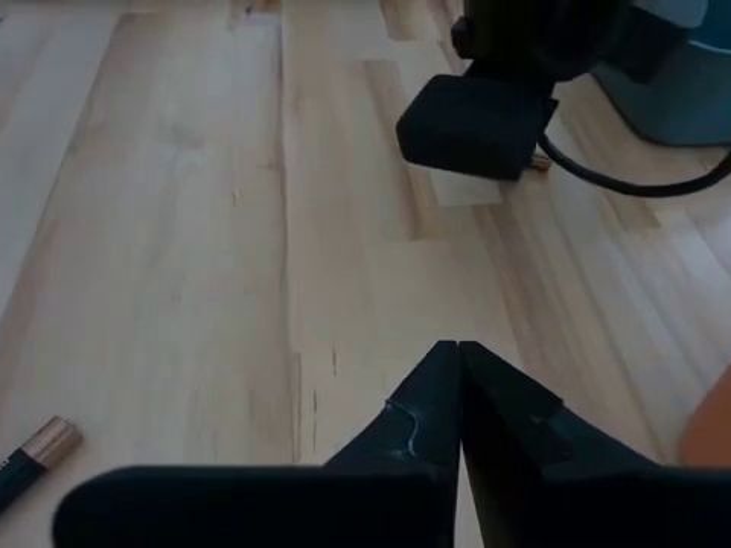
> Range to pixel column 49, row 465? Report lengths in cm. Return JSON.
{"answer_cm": 20.5}
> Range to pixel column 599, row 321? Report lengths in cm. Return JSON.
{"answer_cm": 25.2}
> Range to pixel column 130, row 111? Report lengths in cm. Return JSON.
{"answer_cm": 36.4}
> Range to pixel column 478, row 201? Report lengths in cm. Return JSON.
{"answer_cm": 30.9}
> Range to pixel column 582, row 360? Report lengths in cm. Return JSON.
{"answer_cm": 23.9}
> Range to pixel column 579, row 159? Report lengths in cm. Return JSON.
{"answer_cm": 33.5}
